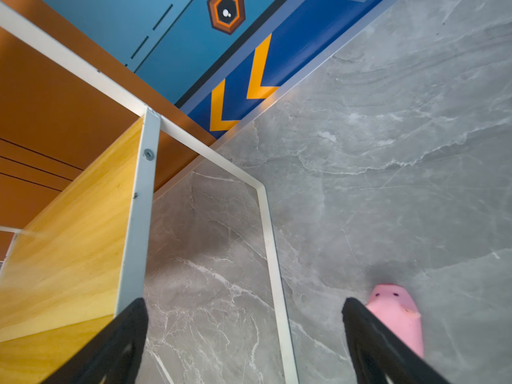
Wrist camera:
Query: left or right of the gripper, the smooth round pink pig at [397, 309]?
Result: right
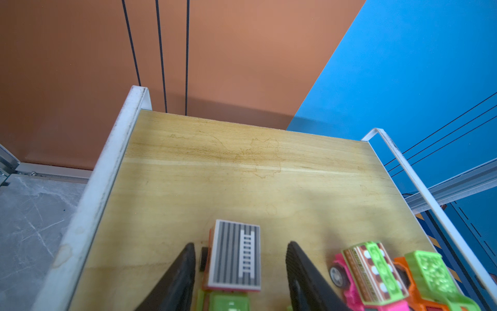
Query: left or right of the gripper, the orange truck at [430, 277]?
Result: right
